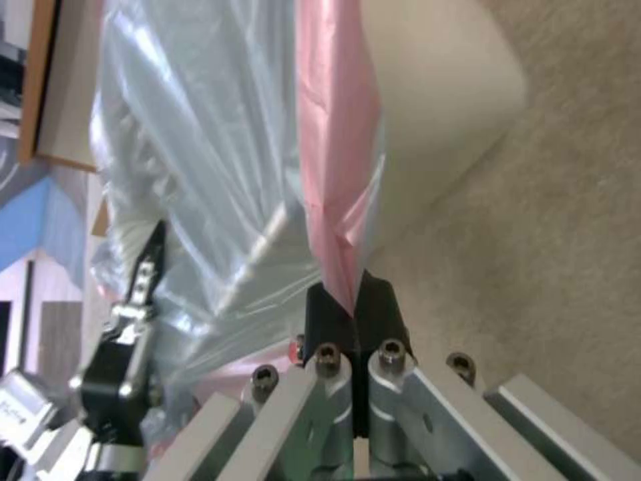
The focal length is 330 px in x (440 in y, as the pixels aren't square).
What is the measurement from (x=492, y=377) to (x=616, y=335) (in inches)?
4.88

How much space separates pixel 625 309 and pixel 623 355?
1.36 inches

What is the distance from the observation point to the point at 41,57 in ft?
1.005

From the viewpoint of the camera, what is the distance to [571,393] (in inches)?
13.71

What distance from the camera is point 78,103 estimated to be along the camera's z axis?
1.213 feet

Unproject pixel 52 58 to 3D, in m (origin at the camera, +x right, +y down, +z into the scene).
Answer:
(-0.268, -0.135, 0.320)

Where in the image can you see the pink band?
[334, 133]

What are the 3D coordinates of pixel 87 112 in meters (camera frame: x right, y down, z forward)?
(-0.279, -0.114, 0.383)

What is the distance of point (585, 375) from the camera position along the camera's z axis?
0.340 meters

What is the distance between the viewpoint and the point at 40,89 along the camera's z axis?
0.332 meters

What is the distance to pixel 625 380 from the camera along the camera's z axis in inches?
12.64

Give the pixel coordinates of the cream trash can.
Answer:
(434, 107)

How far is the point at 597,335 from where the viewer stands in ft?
1.097

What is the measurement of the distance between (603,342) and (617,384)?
32mm

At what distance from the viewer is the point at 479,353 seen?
0.403 metres
